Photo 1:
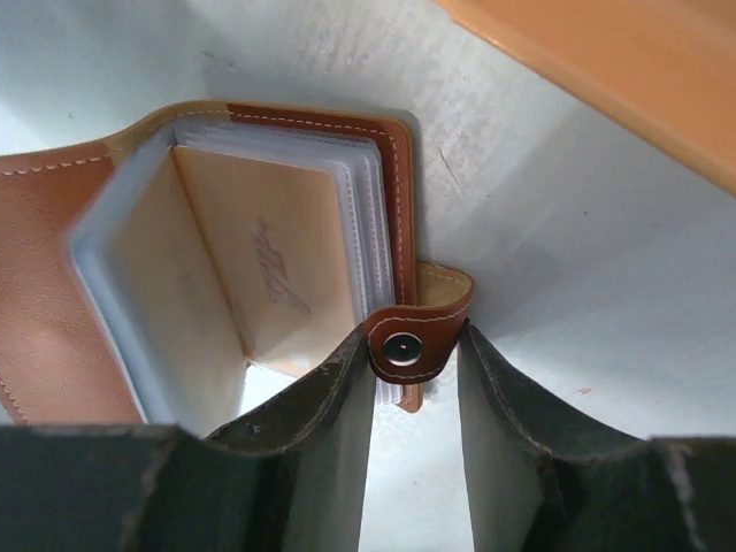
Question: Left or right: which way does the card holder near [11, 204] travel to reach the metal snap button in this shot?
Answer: right

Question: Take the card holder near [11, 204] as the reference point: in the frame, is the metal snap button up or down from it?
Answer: down

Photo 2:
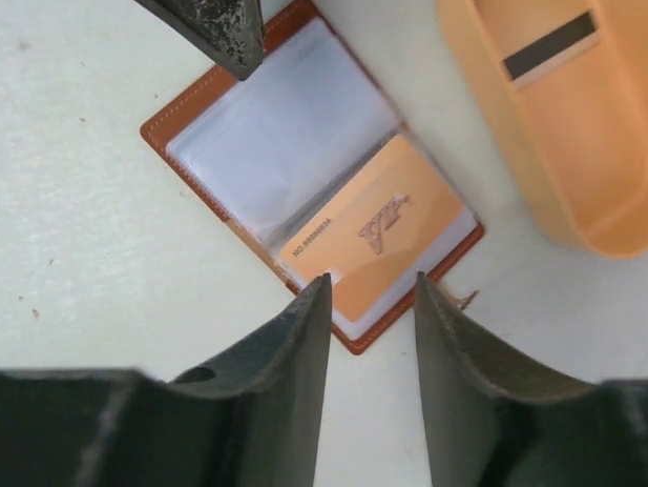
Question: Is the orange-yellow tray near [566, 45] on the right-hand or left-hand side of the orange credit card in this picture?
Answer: right

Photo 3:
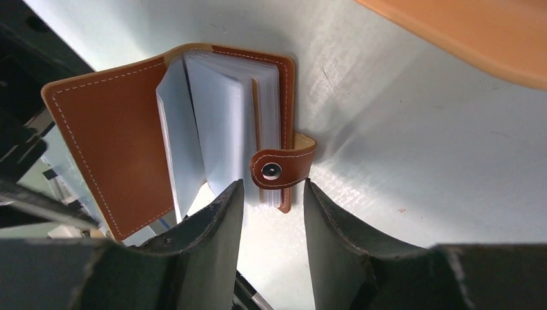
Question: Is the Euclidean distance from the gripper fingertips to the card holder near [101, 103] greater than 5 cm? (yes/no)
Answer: yes

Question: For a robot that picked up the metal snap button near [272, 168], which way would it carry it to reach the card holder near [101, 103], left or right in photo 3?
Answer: left

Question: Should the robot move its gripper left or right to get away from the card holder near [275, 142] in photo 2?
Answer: right

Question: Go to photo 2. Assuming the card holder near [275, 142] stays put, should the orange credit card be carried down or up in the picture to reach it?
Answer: up

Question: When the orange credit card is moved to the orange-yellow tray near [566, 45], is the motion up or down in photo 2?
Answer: up

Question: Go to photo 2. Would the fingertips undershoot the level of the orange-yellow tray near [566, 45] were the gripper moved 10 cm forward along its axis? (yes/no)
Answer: yes

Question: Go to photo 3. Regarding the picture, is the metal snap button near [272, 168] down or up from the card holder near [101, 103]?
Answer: down

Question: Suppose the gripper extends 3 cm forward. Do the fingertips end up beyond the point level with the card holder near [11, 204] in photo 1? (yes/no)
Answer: yes

